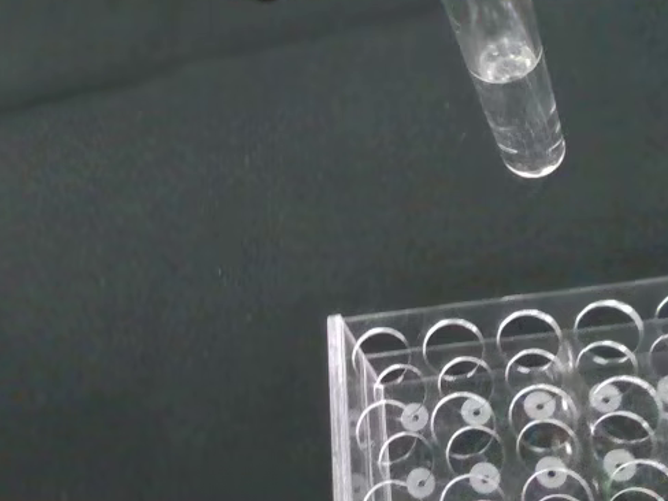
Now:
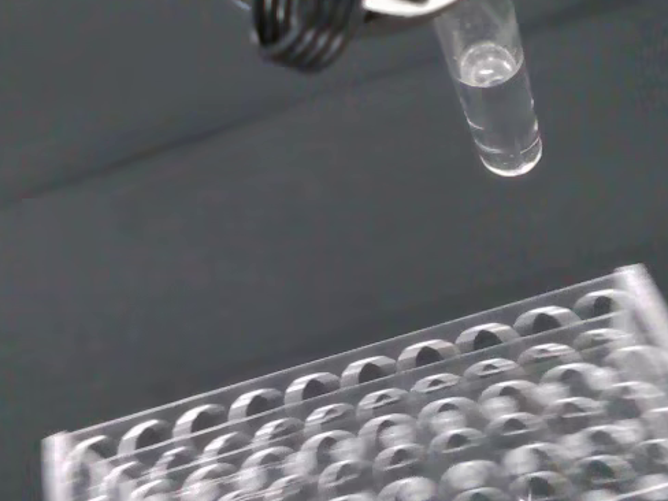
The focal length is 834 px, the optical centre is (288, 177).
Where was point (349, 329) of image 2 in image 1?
out of view
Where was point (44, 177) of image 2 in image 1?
[288, 29]
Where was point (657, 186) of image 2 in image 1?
out of view
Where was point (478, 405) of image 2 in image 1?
out of view
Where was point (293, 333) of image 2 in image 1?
[604, 238]
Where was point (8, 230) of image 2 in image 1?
[248, 84]
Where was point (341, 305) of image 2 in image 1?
out of view
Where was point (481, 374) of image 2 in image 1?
out of view
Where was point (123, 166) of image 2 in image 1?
[383, 24]
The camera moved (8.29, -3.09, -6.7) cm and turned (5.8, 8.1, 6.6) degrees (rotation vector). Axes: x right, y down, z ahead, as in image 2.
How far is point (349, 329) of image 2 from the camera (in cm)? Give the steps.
Match in image 1: out of view, so can't triangulate
Depth by eye ≈ 42.4 cm
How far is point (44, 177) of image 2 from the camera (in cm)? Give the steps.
Match in image 1: (288, 29)
Lens distortion: small
Corrected for the turn = (288, 29) rotated by (-5.8, -8.1, -6.6) degrees = (158, 121)
Shift in x = 158 - 44 = 114 px
Pixels from centre = 158 - 288 = -130 px
Depth = (focal length · move right - pixels from centre · move ahead) / shift = (834 · 8.29 - (-130) · (-6.7)) / 114 = (6913.86 - 871) / 114 = 6042.86 / 114 = 53.0 cm
